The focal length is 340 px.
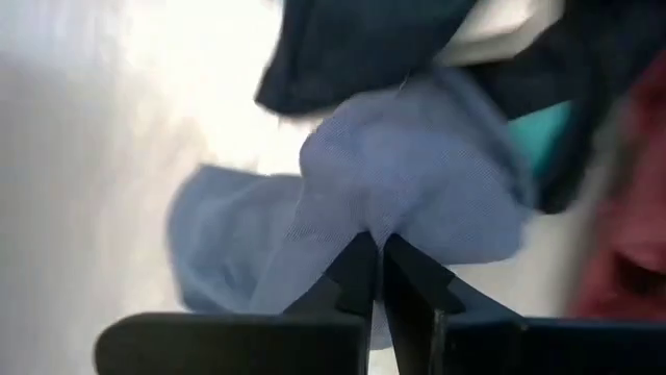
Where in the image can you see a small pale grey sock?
(417, 178)

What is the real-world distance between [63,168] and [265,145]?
106 millimetres

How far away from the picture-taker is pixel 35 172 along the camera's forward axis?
17.2 cm

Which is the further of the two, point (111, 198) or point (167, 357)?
point (111, 198)

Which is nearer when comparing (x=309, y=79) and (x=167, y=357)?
(x=167, y=357)

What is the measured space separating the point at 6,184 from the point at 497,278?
25.2cm

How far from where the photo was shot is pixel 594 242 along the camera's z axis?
5.74 inches

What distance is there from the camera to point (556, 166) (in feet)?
0.43

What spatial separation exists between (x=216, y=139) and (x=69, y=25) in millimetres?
92

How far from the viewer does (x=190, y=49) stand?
16.2 centimetres

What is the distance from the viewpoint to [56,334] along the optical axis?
0.584ft

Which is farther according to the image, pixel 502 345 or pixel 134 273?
pixel 134 273

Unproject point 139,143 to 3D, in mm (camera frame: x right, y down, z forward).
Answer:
(-98, -24, 167)

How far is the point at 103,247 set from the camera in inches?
6.80

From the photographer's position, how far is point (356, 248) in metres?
0.09

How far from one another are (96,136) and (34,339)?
0.12 meters

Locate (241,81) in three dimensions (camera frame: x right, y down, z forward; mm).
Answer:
(-45, -52, 162)

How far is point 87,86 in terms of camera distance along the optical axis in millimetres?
166
